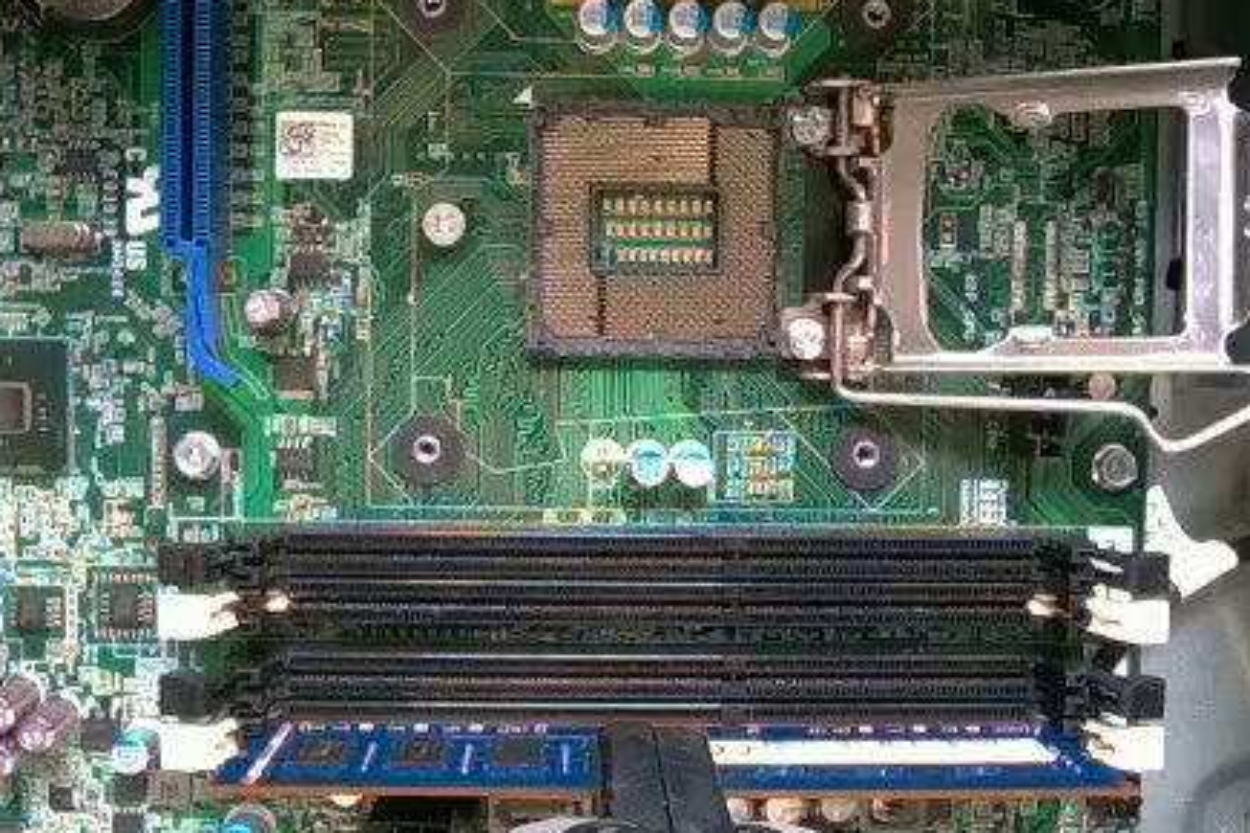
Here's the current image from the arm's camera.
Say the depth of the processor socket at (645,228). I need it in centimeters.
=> Roughly 19.3 cm from the viewpoint.
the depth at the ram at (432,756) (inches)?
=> Approximately 7.0 in.
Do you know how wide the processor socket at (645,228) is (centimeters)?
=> That'd be about 4.0 cm.
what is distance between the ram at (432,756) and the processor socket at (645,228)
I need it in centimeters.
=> Straight line: 9.3 cm.
